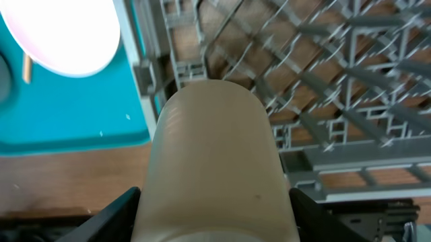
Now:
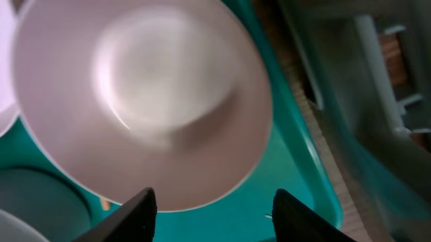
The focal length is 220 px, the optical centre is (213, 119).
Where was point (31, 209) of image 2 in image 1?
out of view
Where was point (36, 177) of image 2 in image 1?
out of view
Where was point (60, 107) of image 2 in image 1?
out of view
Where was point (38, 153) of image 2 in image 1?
out of view
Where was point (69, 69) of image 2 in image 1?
out of view
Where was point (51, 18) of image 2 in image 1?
out of view
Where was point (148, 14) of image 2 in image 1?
out of view
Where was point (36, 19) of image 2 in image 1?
out of view
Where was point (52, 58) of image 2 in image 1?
out of view
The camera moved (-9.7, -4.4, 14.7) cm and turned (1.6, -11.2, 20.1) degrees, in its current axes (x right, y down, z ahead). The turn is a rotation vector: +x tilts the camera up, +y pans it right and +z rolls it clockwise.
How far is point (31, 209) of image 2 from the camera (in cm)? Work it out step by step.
In image 1: out of view, so can't triangulate
Depth ≈ 16.0 cm
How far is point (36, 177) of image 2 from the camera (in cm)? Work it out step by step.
In image 1: out of view, so can't triangulate
Depth ≈ 18.2 cm
